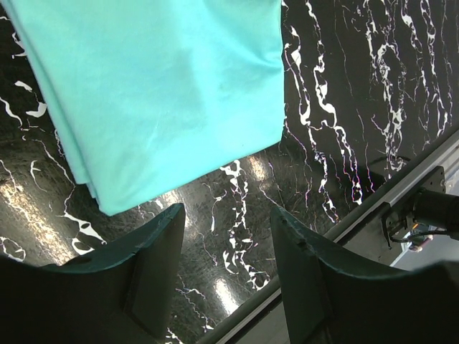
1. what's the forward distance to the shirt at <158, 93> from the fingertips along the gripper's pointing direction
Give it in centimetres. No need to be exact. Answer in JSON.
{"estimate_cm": 13}
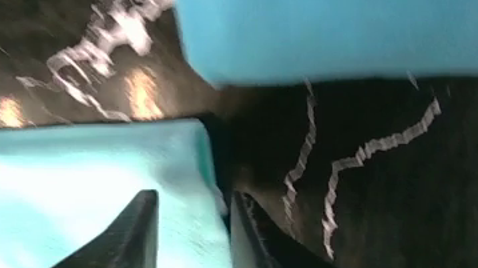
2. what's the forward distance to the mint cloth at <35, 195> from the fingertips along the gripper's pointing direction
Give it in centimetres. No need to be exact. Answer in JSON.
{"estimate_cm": 2}
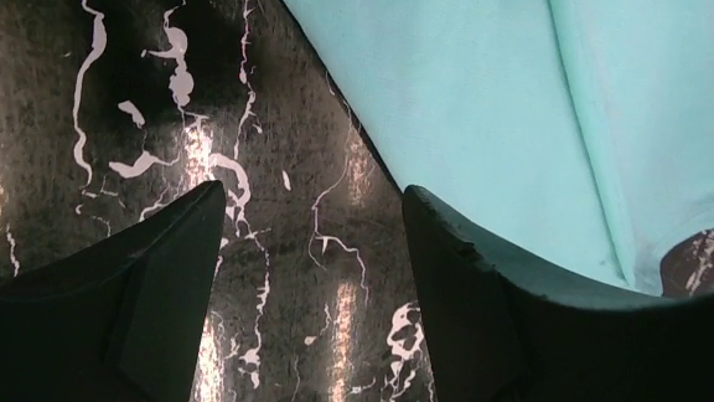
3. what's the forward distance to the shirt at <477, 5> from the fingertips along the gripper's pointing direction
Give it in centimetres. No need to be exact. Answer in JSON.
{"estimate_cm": 9}
